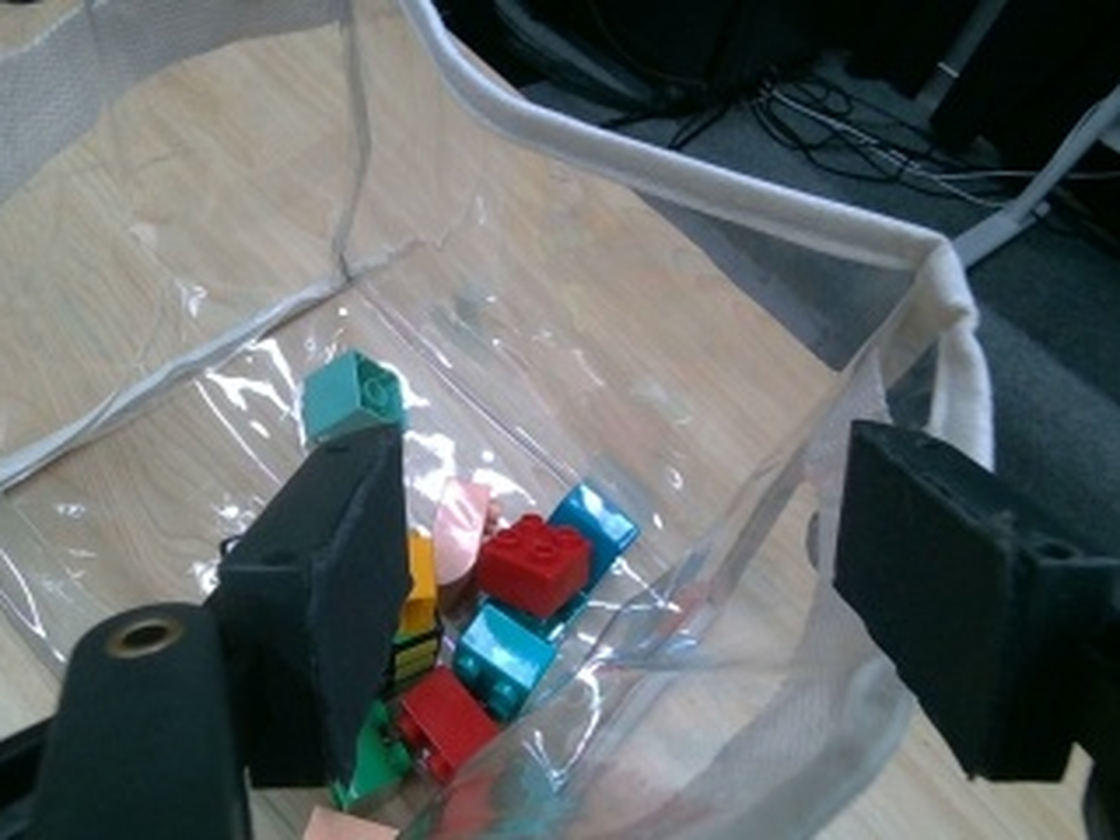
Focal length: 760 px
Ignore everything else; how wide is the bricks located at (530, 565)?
4.2 cm.

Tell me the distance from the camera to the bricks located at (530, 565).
27.7 cm.

